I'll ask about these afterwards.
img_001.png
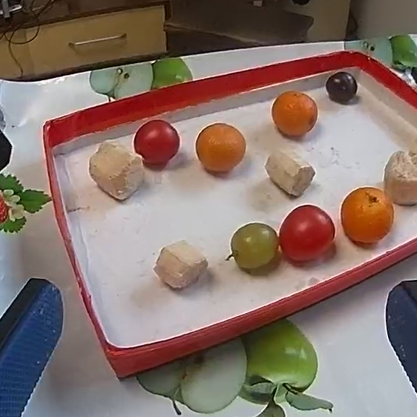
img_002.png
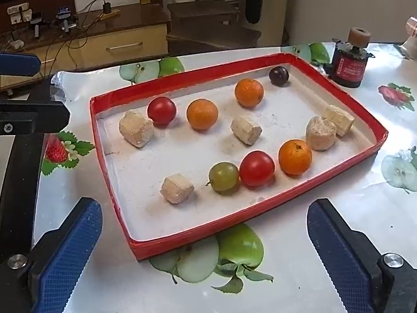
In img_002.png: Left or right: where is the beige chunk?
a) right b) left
b
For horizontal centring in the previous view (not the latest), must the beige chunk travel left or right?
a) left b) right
b
